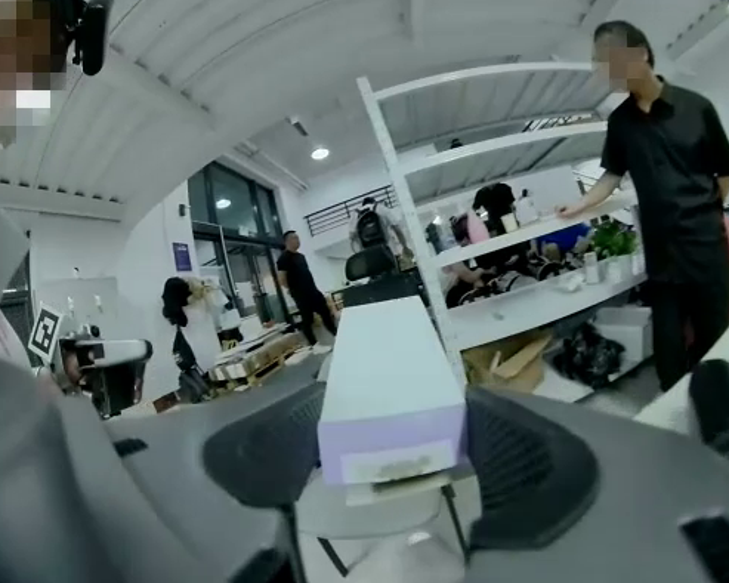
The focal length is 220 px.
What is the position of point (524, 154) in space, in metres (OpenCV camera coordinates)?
(0.859, -0.751, 0.898)

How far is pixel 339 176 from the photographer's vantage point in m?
6.85

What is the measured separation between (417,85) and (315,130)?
17.121 feet

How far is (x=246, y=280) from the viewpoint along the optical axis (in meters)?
4.61

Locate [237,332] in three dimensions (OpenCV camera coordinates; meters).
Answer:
(-2.039, 0.661, 3.380)

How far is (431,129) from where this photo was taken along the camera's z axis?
1.19 m

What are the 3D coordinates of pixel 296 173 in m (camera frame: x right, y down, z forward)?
(-2.243, -3.684, 6.479)

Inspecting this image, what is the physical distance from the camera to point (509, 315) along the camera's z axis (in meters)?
0.86

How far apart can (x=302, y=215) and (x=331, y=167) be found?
6.132 ft

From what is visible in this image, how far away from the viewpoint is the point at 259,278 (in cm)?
501.0

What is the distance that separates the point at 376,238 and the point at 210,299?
8.504ft

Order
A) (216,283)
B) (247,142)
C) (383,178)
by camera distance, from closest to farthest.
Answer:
1. (216,283)
2. (247,142)
3. (383,178)

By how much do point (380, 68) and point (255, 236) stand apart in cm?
470.8

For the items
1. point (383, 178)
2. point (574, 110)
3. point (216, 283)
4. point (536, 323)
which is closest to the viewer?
point (536, 323)

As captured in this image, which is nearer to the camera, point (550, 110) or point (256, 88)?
point (550, 110)

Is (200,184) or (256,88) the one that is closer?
(256,88)

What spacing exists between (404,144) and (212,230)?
13.423ft

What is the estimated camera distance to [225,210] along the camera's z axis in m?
4.47

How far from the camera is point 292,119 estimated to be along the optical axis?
3.96 m

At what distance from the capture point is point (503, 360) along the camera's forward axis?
0.98 meters

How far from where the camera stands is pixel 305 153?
218.27 inches

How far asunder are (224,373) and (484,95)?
338.1 centimetres

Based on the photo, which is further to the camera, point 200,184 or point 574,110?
point 200,184
